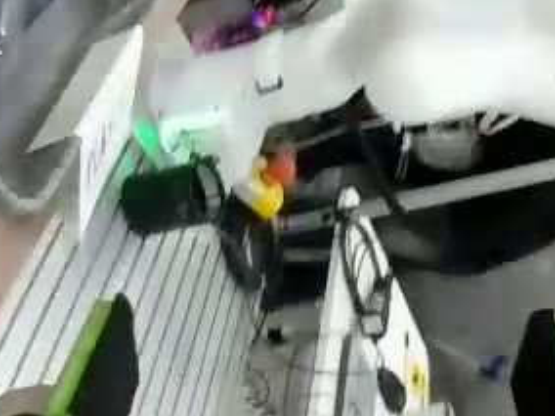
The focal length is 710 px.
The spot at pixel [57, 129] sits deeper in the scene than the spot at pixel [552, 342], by 29.1 centimeters.
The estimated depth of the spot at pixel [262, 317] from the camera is 112.8 centimeters.
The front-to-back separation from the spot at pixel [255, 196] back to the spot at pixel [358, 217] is 23.8 centimeters.
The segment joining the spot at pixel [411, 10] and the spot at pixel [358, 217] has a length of 53.9 centimeters.
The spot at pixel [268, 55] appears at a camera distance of 87.6 centimeters.
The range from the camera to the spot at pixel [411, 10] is 81.3 centimeters.
